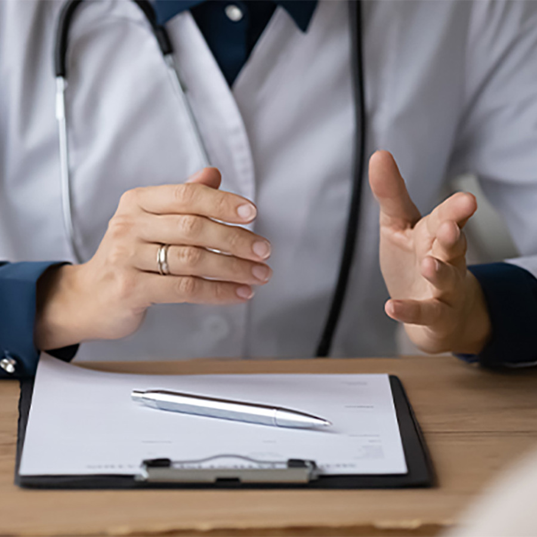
Physically, the clipboard clip at [227, 471] is about 9.8 cm in length.
The image puts the white paper at [142, 432] at a depth of 55.6 cm.
The camera depth at the silver pen at [225, 409] is 57.1 cm.
